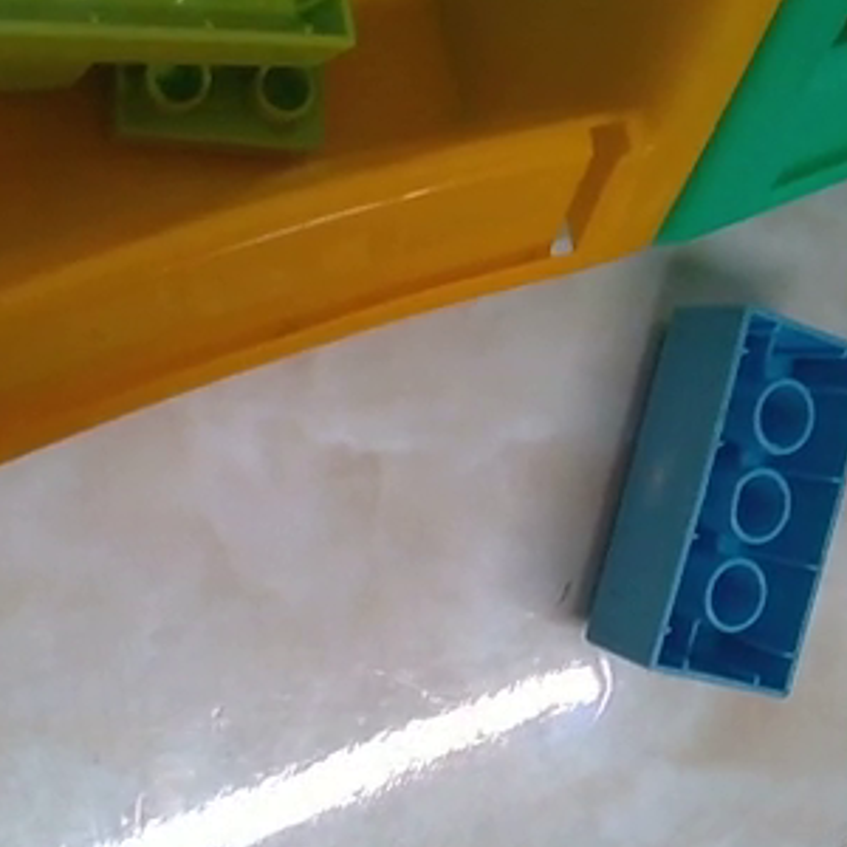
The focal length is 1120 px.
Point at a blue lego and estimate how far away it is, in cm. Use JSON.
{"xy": [758, 399], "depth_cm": 19.0}
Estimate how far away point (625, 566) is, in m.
0.198
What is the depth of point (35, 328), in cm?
12.7
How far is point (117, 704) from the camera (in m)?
0.180
